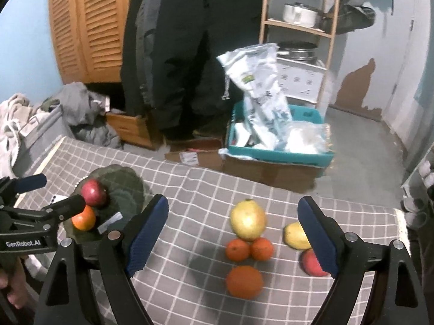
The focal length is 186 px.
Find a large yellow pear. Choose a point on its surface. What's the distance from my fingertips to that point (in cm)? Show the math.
Where the fingertips would meet: at (234, 200), depth ≈ 12.9 cm
Large yellow pear: at (248, 220), depth ≈ 31.0 cm
Ahead = object depth - fingertip depth = 31.0 - 12.9 = 18.1 cm
Right of the fingertips ≈ 2.7 cm
Down from the fingertips ≈ 9.0 cm
Distance = √(ahead² + right² + down²) = √(18.1² + 2.7² + 9.0²) = 20.4 cm
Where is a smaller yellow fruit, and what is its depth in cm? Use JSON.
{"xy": [295, 236], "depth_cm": 30.2}
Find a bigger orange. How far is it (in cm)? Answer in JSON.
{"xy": [244, 281], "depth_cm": 24.0}
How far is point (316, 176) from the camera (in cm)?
61.0
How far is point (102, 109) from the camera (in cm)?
85.9
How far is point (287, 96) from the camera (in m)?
0.745
